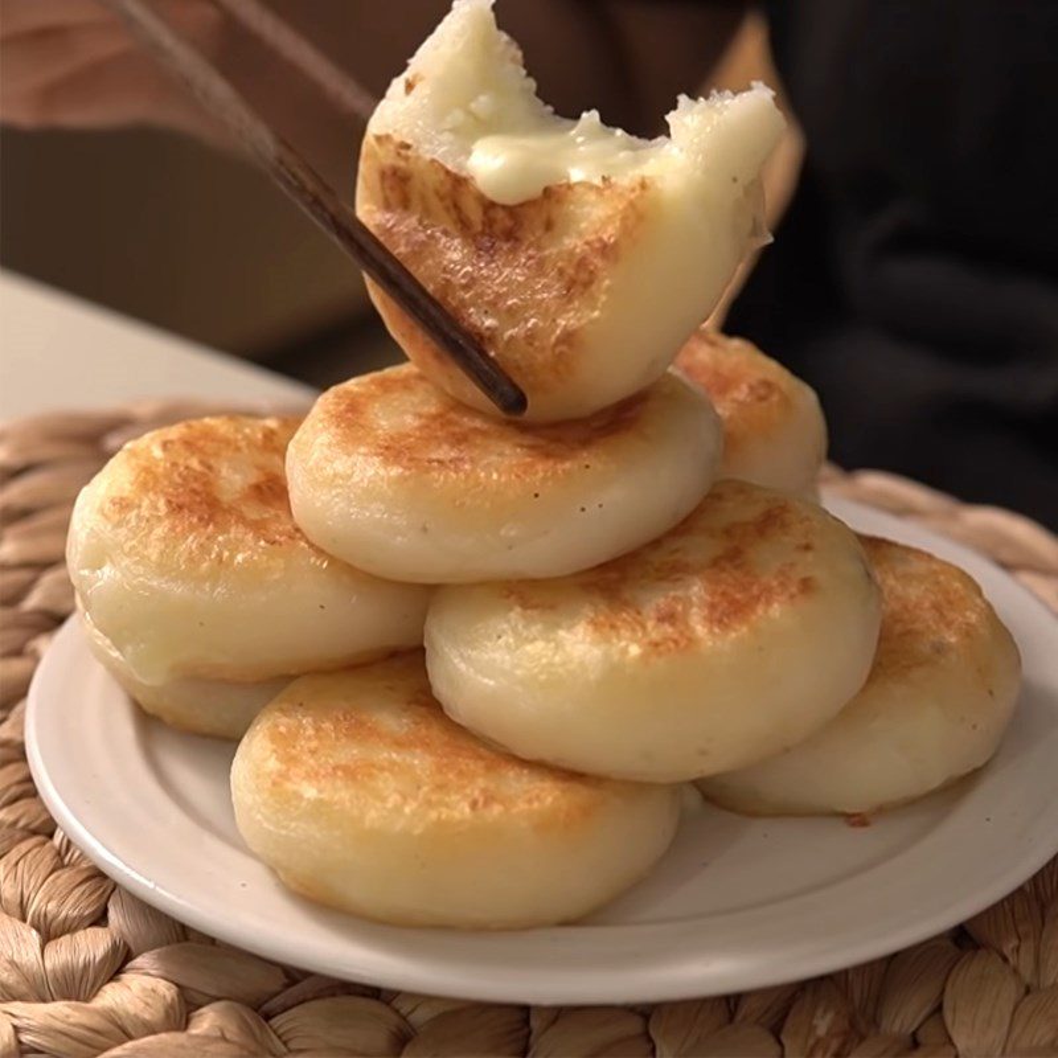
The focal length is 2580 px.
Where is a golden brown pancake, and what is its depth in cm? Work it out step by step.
Location: (668, 644)
Endpoints: (434, 692), (874, 597)
Size in pixels = √((874 - 434)² + (692 - 597)²) = 450 px
Real size ≈ 6.9 cm
Distance from the camera = focal length × real size / size in pixels = 2580 × 6.9 / 450 = 39.6 cm
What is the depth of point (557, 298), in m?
0.407
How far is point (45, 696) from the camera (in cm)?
44.2
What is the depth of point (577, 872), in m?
0.385
